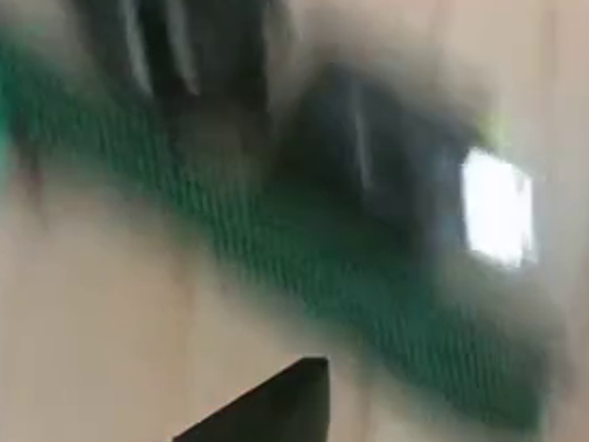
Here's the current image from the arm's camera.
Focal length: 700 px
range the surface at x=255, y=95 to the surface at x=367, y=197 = 0.03m
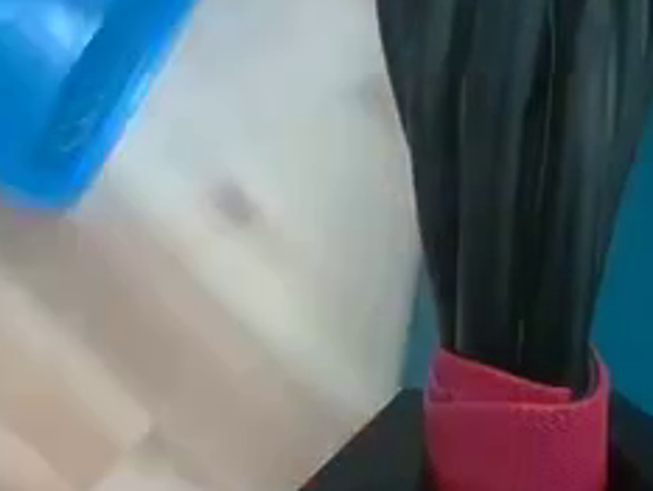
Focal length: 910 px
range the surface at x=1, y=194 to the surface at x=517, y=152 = 0.19m
